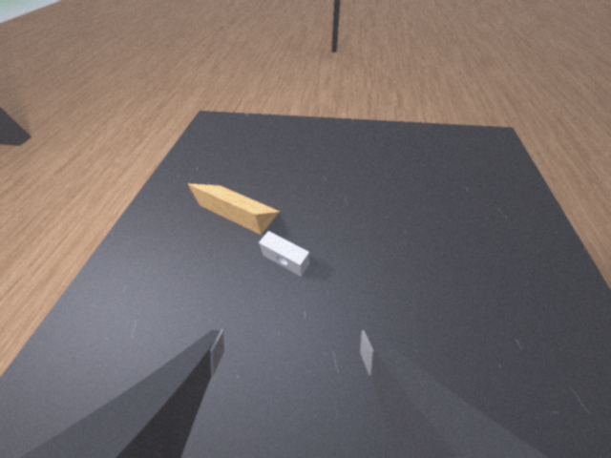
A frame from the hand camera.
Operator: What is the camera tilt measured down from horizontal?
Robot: 54 degrees
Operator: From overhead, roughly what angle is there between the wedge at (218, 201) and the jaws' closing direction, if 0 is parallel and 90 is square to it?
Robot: 30 degrees
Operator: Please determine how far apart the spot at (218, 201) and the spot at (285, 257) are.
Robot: 0.137 m
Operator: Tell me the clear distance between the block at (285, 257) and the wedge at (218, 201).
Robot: 0.025 m
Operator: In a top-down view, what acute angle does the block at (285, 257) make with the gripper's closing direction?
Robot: 32 degrees
